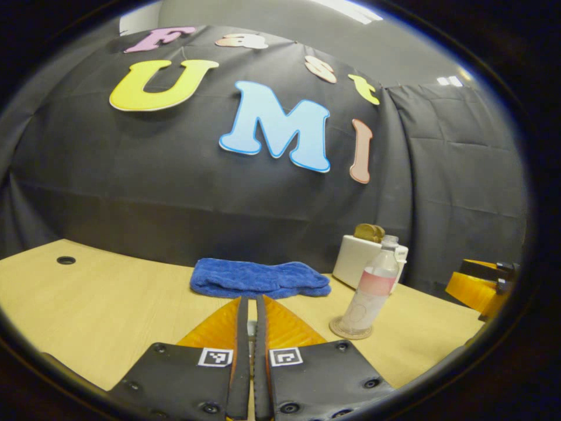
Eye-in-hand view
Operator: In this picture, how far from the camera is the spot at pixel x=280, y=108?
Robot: 56.5 centimetres.
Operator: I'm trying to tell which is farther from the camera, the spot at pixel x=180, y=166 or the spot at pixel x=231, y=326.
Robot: The spot at pixel x=180, y=166.
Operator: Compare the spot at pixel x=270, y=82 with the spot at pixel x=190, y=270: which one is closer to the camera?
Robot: The spot at pixel x=190, y=270.
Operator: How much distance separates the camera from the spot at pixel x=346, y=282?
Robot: 53.7 centimetres.
